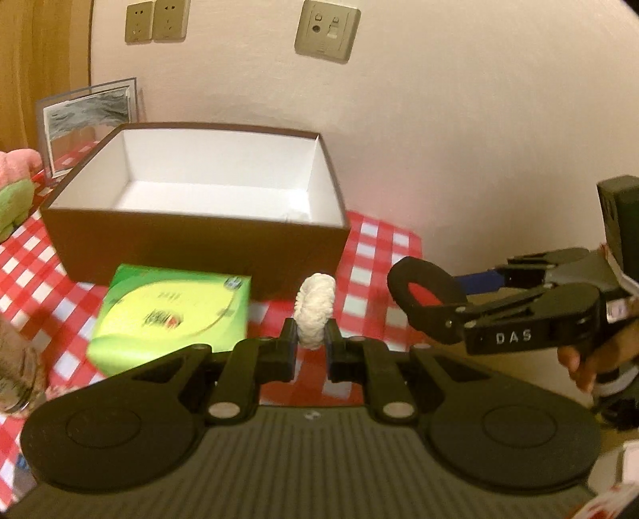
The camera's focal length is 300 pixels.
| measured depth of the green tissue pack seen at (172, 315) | 212 millimetres |
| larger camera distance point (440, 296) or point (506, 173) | point (506, 173) |
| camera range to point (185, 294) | 230 millimetres |
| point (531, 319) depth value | 126 millimetres |
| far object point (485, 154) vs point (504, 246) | point (504, 246) |
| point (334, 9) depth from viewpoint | 318 millimetres |
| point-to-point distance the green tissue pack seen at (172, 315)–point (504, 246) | 531 millimetres |
